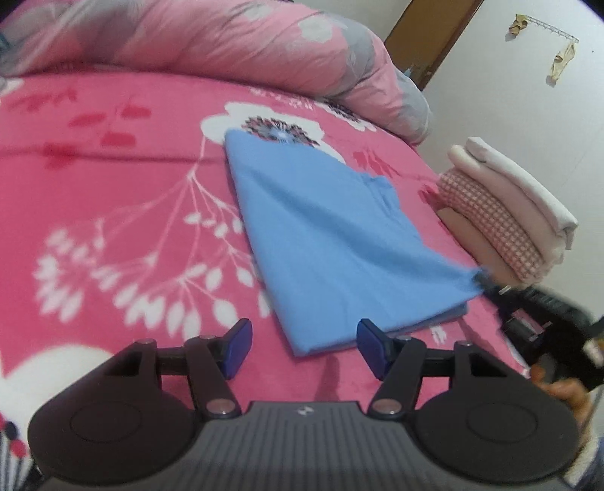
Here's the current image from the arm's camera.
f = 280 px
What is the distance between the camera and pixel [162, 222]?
0.202 meters
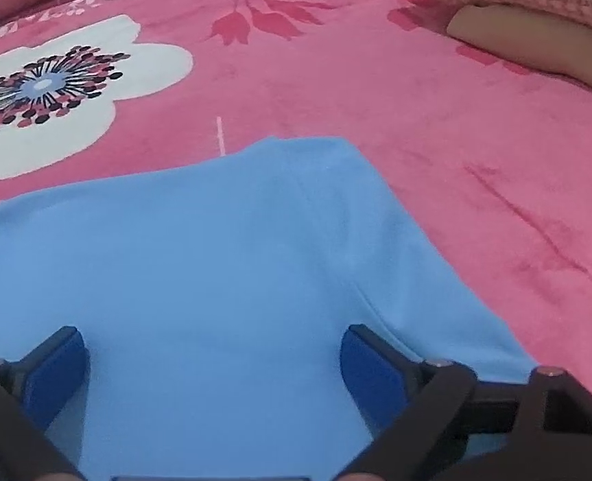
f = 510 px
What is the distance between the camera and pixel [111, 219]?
0.193 meters
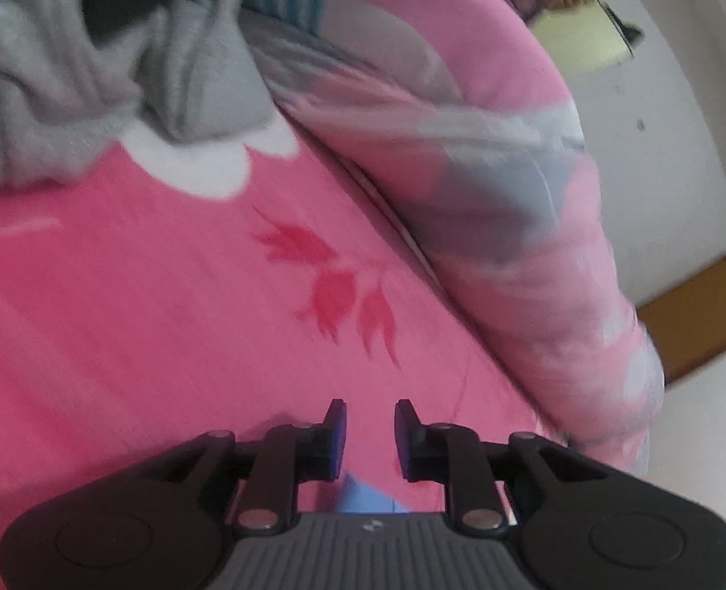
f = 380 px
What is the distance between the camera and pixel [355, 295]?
0.274 meters
